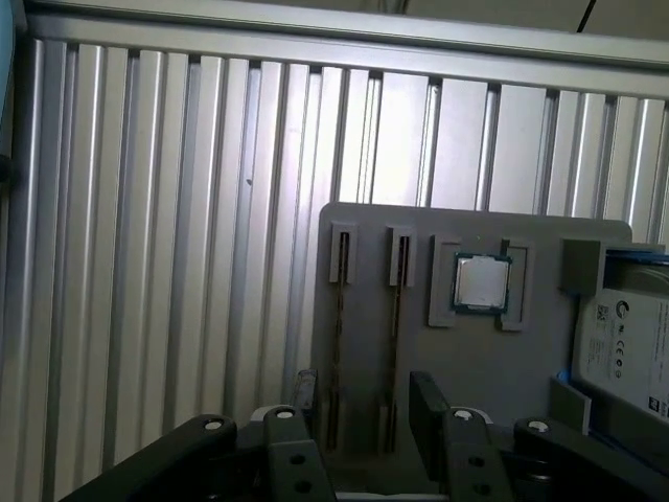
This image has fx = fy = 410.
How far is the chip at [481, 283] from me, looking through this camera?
Somewhere near 25.7 cm.

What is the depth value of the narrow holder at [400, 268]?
Estimated at 25.0 cm.

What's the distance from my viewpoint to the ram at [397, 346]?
About 26.5 cm.

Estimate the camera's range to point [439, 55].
Depth: 26.8 cm.

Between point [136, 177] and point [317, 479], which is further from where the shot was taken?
Point [136, 177].

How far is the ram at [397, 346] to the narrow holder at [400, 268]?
About 5.3 cm.

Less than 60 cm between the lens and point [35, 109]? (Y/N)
Y

